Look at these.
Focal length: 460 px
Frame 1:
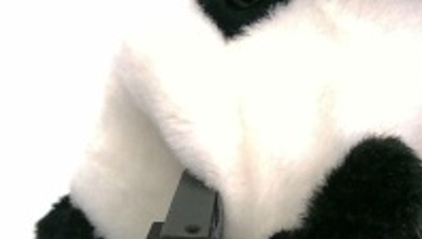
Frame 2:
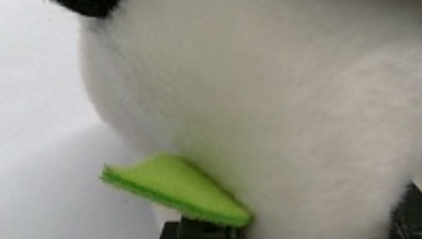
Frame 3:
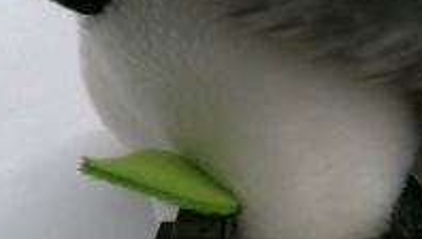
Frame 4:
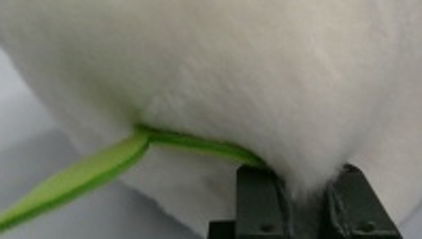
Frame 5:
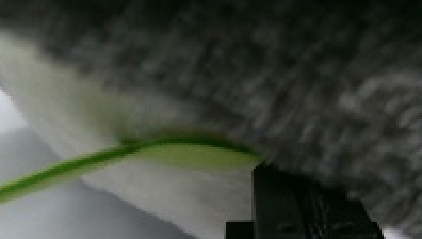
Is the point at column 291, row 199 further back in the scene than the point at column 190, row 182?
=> no
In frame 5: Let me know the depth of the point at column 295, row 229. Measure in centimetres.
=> I'd say 7.6 cm.
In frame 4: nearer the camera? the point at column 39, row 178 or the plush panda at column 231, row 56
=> Should be the plush panda at column 231, row 56.
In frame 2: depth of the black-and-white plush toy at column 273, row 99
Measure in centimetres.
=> Approximately 8.9 cm.
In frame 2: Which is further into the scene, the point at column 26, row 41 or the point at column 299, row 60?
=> The point at column 26, row 41 is further.
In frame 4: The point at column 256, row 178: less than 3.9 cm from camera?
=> no
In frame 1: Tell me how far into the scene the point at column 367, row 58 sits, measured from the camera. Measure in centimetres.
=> 9.5 cm or so.
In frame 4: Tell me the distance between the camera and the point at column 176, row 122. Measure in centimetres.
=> 9.8 cm, roughly.
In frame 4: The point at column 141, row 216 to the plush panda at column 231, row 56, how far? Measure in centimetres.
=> My estimate is 8.0 cm.
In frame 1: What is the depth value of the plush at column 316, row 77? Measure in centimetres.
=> 9.3 cm from the camera.
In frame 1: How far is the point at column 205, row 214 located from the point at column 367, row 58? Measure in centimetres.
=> ~4.7 cm
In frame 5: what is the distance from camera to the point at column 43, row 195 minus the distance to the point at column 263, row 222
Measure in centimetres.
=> It's 8.5 cm farther away.
